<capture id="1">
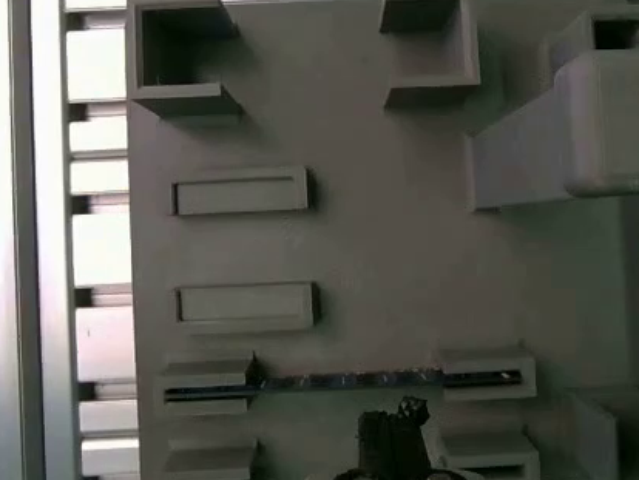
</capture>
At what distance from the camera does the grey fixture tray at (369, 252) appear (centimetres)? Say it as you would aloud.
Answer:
Twenty-five centimetres
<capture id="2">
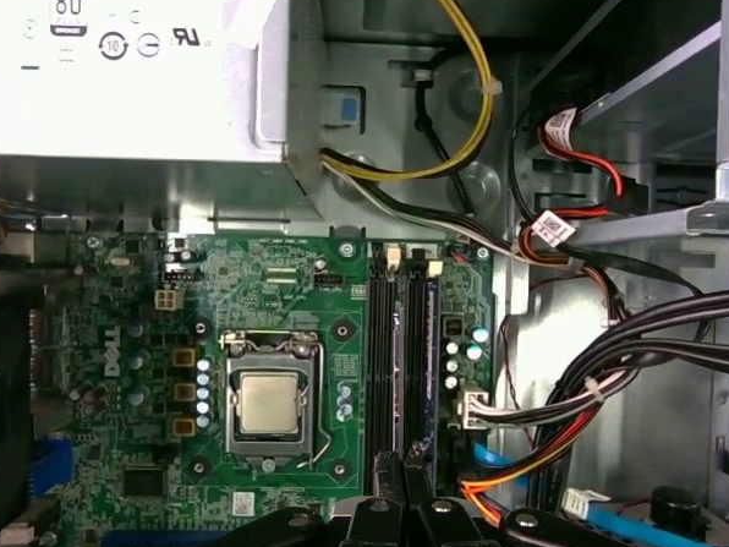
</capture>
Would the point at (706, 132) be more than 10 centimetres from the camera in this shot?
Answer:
Yes
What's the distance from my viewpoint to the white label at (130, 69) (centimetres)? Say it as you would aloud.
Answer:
Twelve centimetres
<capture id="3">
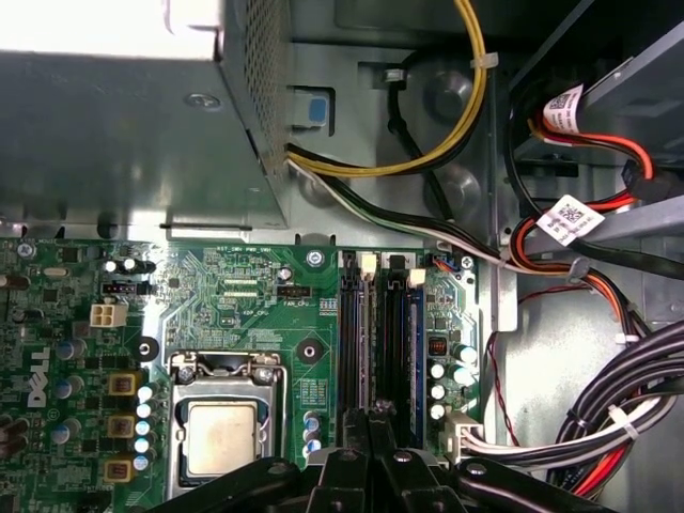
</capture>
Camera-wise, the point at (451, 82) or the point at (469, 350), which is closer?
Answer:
The point at (469, 350)
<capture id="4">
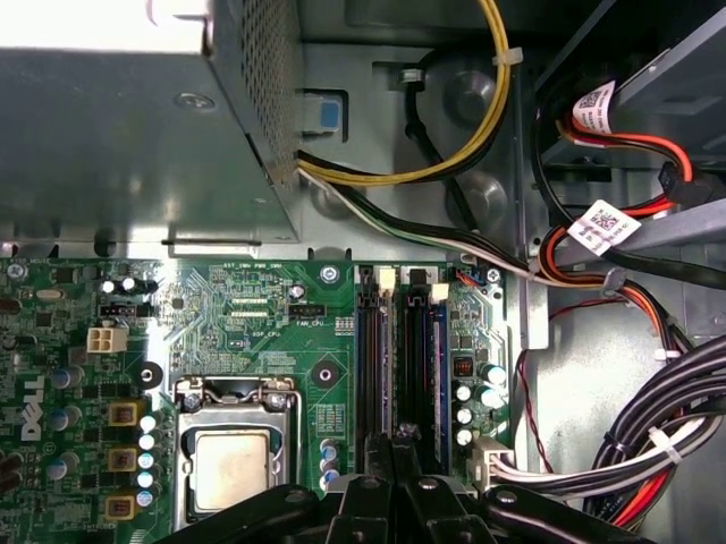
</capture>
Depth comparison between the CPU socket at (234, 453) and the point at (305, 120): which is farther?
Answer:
The point at (305, 120)
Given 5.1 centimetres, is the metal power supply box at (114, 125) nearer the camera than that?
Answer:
No
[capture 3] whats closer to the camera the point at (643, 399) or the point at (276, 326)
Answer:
The point at (643, 399)
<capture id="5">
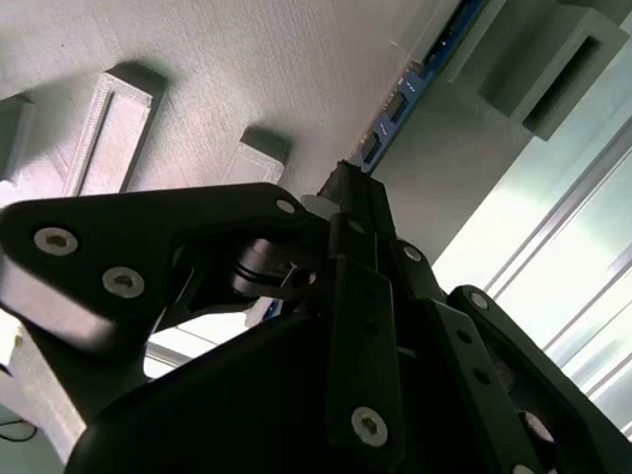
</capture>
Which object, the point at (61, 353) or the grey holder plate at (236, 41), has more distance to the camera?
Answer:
The grey holder plate at (236, 41)
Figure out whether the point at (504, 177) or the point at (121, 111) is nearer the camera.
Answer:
The point at (121, 111)
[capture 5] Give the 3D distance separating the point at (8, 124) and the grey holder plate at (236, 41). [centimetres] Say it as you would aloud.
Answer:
Eight centimetres
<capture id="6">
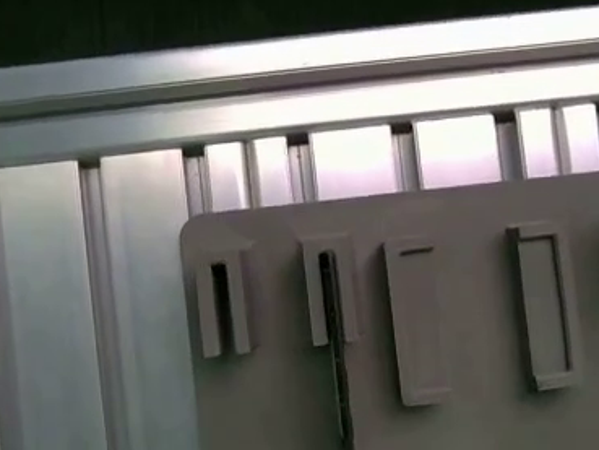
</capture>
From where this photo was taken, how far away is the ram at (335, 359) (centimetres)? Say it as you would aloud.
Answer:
Twenty-two centimetres
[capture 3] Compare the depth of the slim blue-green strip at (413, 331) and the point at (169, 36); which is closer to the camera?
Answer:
The point at (169, 36)
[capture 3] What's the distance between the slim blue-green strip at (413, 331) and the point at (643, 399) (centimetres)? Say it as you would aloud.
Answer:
Nine centimetres
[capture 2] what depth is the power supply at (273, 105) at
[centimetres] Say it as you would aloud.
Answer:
Twelve centimetres
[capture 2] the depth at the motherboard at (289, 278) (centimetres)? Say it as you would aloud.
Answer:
Twenty-six centimetres
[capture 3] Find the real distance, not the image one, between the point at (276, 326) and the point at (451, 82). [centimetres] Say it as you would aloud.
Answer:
Sixteen centimetres
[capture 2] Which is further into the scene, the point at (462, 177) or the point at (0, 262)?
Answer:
The point at (462, 177)
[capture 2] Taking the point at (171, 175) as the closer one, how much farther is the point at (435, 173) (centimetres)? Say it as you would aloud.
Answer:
Nine centimetres
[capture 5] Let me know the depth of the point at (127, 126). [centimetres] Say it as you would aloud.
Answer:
Sixteen centimetres
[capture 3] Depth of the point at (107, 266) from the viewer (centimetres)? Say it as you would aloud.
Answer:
Eighteen centimetres
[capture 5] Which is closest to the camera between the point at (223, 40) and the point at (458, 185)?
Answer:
The point at (223, 40)
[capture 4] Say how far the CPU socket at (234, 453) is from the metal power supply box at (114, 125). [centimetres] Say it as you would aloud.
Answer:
Fourteen centimetres
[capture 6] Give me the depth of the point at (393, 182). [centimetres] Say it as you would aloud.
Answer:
Twenty-four centimetres
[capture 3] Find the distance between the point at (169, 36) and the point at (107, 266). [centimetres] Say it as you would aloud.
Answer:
Fifteen centimetres
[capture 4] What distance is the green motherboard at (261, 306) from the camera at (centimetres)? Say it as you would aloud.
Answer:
Twenty centimetres
